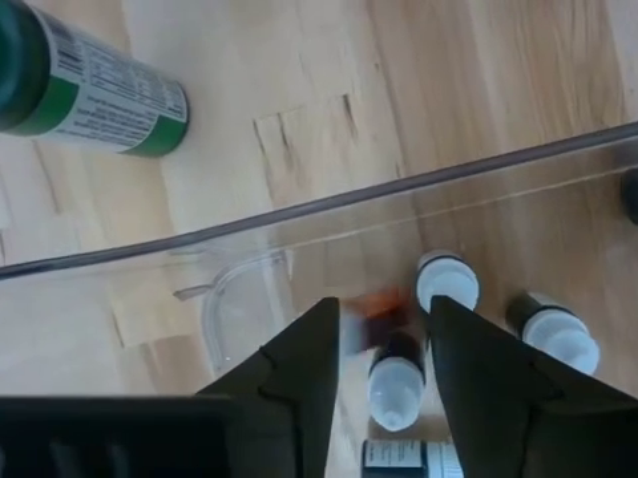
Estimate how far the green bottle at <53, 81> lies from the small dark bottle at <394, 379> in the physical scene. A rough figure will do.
5 in
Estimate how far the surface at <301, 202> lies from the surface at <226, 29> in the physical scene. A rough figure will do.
3 in
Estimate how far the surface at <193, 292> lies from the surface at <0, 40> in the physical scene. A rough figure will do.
4 in
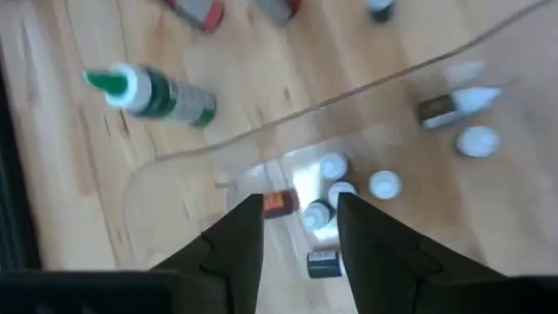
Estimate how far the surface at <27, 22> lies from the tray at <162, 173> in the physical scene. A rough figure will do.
10 in
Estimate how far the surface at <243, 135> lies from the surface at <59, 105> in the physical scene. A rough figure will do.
8 in
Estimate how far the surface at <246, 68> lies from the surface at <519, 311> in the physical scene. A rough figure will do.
11 in
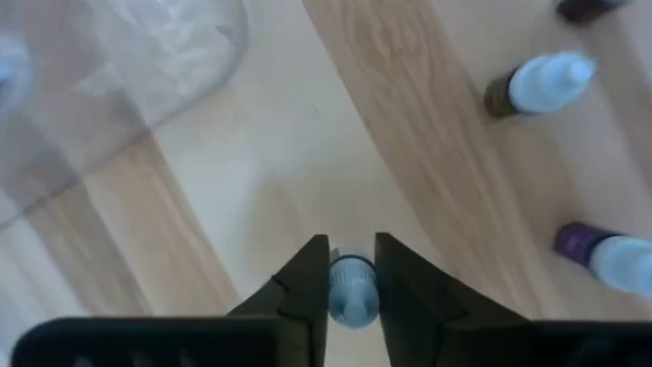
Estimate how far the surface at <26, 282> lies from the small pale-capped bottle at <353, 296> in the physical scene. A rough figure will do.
7 in
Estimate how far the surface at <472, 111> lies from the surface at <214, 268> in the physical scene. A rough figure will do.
5 in
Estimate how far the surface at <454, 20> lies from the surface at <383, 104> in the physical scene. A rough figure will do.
2 in
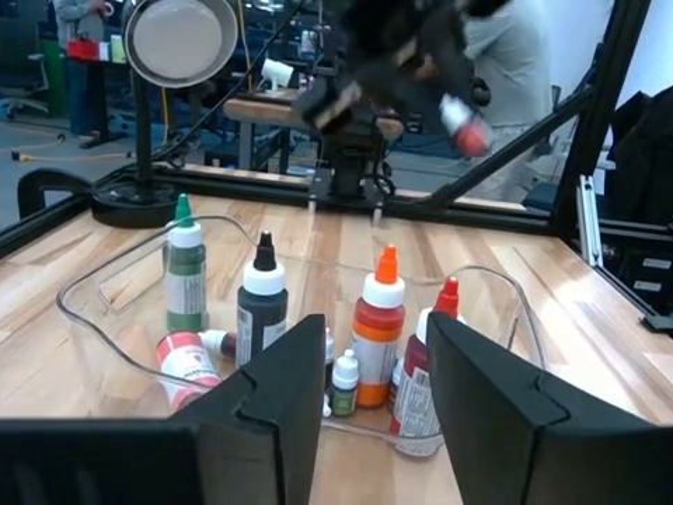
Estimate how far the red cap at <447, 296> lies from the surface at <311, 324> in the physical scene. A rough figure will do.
7 in
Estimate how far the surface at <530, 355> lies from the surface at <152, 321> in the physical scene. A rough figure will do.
14 in
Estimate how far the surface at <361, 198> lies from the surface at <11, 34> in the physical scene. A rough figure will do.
184 in
